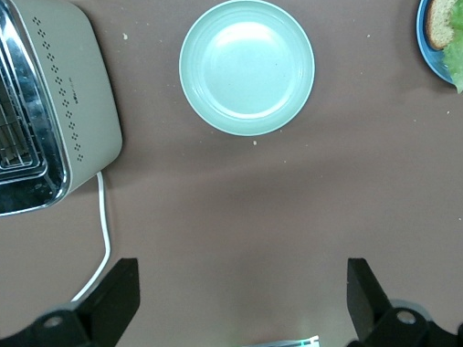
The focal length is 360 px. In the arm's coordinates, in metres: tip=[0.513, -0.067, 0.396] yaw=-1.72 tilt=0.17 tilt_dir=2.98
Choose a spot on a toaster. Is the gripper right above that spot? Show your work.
Toaster: at (43, 102)
Spot straight below the gripper: (260, 106)
Gap right in the image ≈ -0.224 m
Gap up in the image ≈ 0.042 m
Image right, in the arm's axes = (cos(yaw), sin(yaw)) = (cos(-1.72), sin(-1.72)) = (-0.149, -0.989)
Image up, in the arm's axes = (-sin(yaw), cos(yaw)) = (0.989, -0.149)
Move = gap right · image right + gap up · image up = -0.224 · (-0.149, -0.989) + 0.042 · (0.989, -0.149) = (0.075, 0.215) m
Goal = tip + move = (0.513, -0.067) + (0.075, 0.215) = (0.588, 0.148) m
Length of the move = √(0.075² + 0.215²) = 0.228 m
Lined up (within 0.02 m)? 0.228 ≥ 0.02, so no
